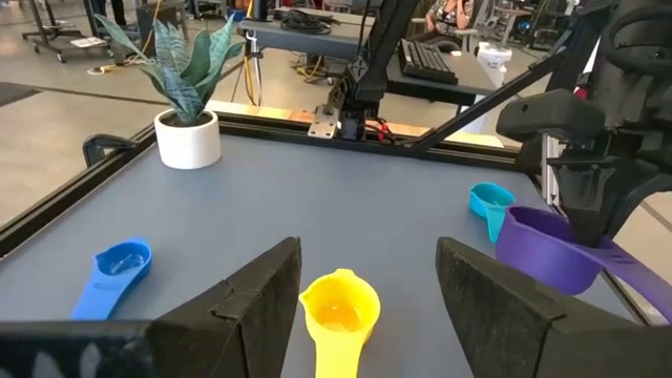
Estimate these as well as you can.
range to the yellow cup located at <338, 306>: 35 cm.
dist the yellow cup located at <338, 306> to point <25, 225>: 39 cm.
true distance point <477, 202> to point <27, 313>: 55 cm.
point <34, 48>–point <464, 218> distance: 595 cm.
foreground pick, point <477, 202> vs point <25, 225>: Point <25, 225>.
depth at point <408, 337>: 34 cm.
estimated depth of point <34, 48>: 436 cm.
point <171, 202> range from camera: 49 cm.
